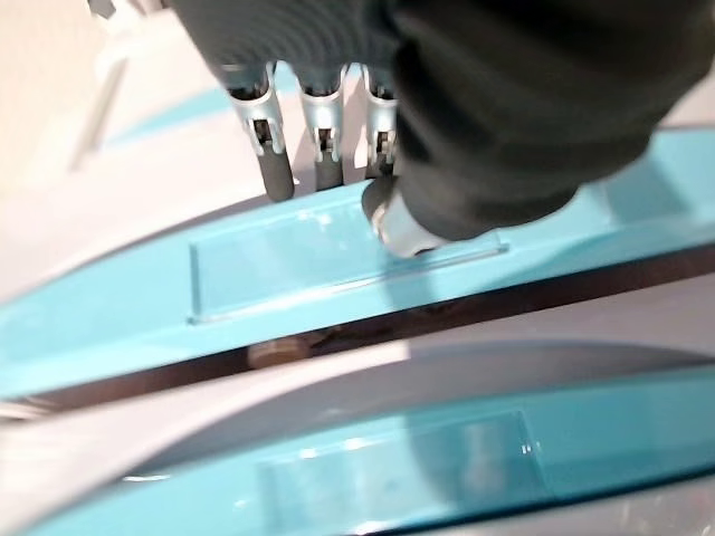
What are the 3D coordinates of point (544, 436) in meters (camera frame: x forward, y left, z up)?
(0.120, -0.066, -0.048)

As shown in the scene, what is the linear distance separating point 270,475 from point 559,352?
119mm

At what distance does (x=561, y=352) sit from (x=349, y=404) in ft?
0.28

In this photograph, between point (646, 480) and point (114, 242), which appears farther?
point (114, 242)

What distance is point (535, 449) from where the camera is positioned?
0.388 ft

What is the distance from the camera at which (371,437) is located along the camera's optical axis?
13.1 centimetres

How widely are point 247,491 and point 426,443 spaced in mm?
71

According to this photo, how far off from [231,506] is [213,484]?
0.01 m

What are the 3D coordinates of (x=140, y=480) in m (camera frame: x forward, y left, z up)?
(0.148, 0.090, -0.079)

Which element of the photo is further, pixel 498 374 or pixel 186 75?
pixel 186 75

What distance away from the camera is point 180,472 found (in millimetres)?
144

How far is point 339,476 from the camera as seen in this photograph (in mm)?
128

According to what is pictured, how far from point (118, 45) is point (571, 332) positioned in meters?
0.61

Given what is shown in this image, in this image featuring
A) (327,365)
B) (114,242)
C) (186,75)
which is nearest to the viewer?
(327,365)

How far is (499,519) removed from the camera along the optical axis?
0.11 m

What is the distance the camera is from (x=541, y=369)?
130 mm

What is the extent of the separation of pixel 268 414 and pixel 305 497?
3.6 cm

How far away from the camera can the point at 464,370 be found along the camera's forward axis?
0.447 ft

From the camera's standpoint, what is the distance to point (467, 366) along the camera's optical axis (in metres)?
0.14

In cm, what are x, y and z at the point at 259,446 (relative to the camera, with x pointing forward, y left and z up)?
(14.0, 3.8, -6.1)

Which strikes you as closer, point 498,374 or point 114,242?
point 498,374

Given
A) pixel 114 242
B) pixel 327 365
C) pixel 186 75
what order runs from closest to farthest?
pixel 327 365 → pixel 114 242 → pixel 186 75

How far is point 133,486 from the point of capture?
148 millimetres
